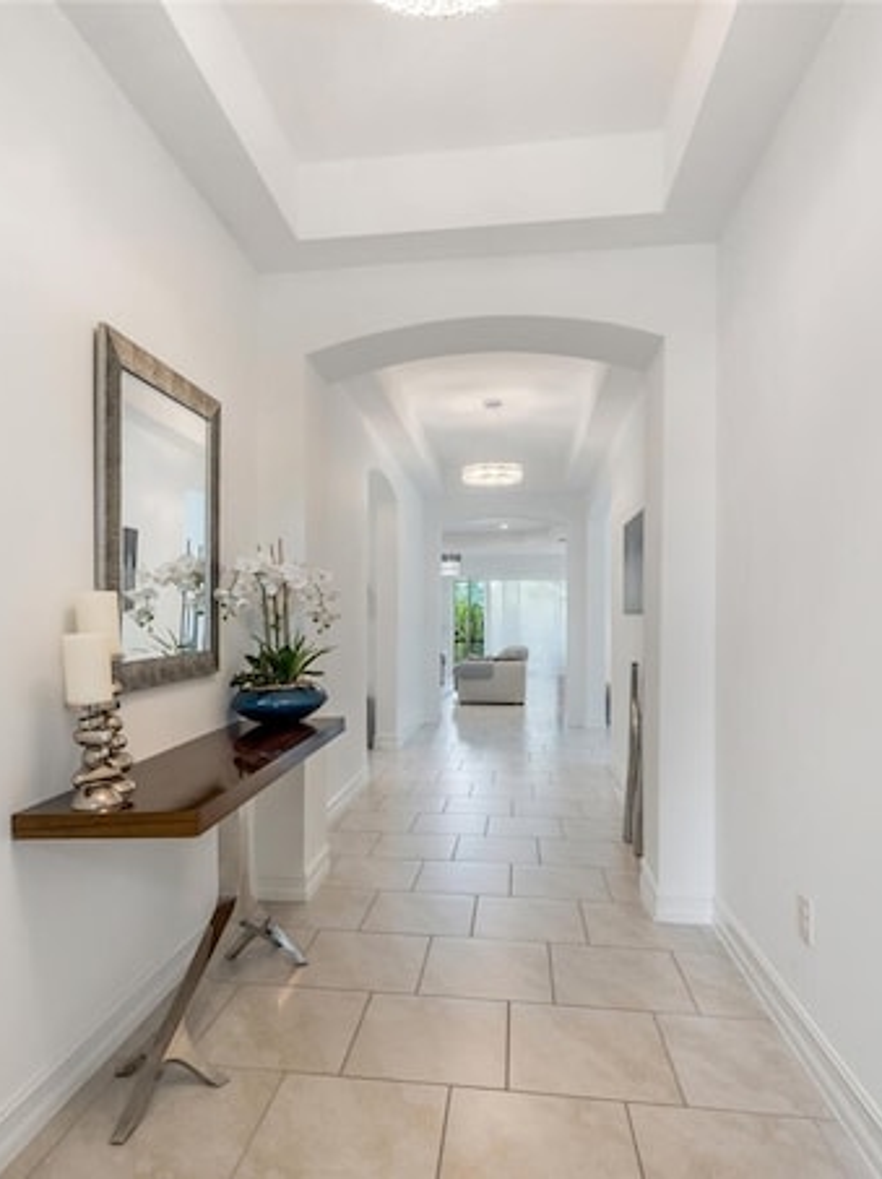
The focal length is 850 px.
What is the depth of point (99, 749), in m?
1.898
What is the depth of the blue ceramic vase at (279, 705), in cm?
295.5
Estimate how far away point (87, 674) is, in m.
1.834
